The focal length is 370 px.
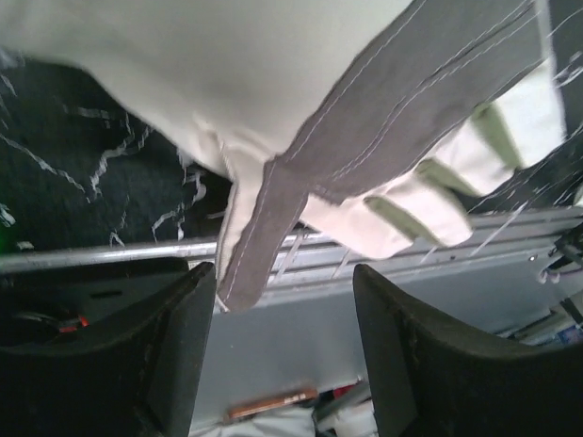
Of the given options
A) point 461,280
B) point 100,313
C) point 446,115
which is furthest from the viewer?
point 461,280

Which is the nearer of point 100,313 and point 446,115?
point 446,115

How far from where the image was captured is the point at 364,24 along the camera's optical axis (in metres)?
0.129

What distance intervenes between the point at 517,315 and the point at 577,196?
0.496 m

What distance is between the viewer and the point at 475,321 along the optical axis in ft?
2.064

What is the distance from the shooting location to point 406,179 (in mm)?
196

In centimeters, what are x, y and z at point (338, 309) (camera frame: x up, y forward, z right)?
(-8.9, 36.2, 4.6)

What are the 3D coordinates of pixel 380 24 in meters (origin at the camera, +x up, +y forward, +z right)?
(0.069, 0.131, 0.031)

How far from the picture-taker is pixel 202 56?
0.120 meters

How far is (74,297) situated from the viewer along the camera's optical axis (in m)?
0.193

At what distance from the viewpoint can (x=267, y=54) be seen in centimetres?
12.7

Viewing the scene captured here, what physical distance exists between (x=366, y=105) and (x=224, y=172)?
6.7 cm

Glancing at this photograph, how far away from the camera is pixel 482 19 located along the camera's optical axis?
0.470 feet

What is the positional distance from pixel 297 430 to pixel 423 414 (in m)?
0.945

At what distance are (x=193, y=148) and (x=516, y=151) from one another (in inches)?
6.94

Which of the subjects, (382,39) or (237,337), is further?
(237,337)

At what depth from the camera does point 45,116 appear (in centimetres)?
11.9

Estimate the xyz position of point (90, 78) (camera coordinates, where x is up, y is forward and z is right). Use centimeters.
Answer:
(4.4, 11.4, -6.3)

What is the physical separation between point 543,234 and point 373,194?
0.947 ft

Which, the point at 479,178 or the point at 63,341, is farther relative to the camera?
the point at 479,178

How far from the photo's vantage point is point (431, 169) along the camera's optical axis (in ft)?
0.650

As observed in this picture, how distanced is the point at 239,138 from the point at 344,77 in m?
0.047

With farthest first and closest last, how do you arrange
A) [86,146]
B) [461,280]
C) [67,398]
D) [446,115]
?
[461,280]
[446,115]
[86,146]
[67,398]
